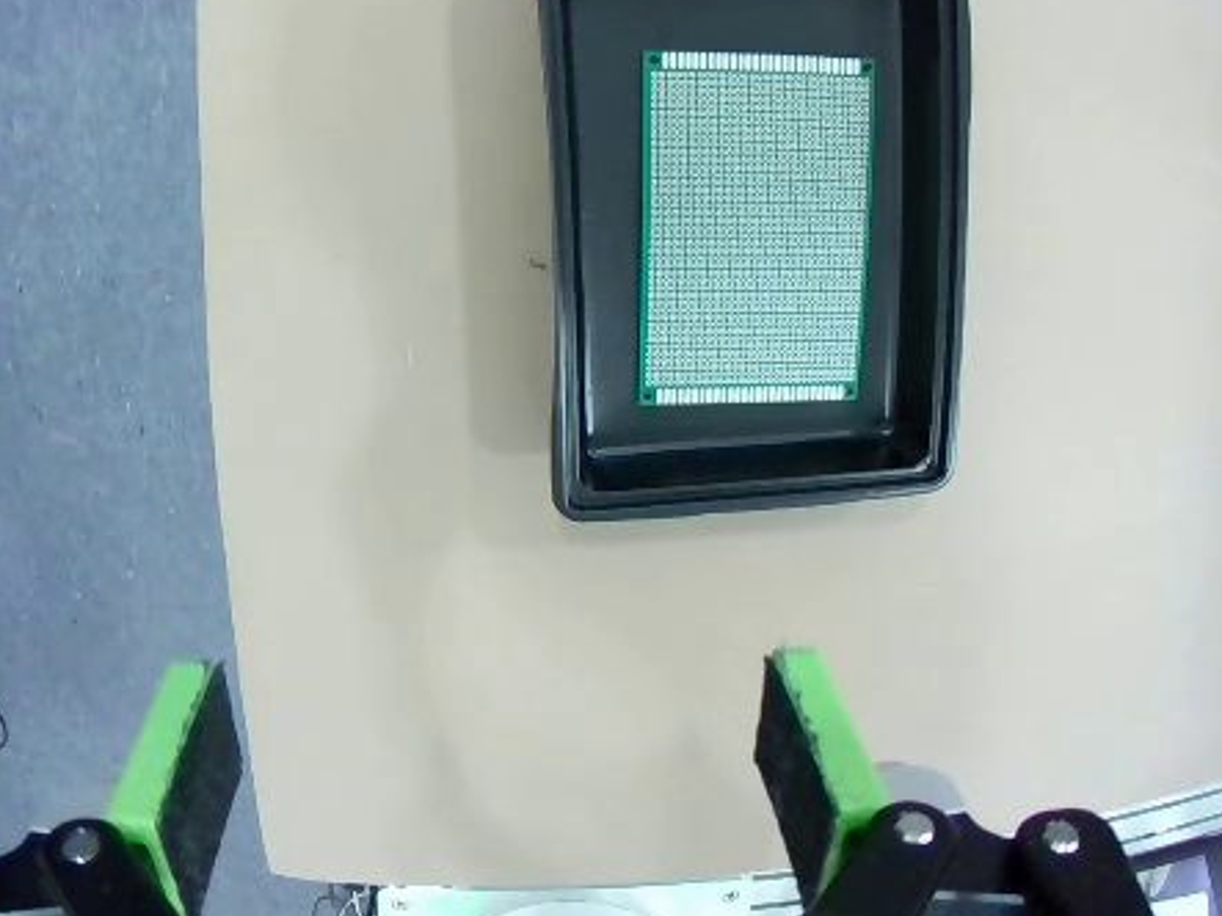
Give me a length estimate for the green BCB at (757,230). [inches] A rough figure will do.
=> About 5 inches.
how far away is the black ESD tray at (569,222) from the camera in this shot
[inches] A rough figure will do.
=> Roughly 11 inches.
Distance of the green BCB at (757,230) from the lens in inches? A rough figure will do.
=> Estimated at 13 inches.
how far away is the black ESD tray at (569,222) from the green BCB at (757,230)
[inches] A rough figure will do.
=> approx 3 inches
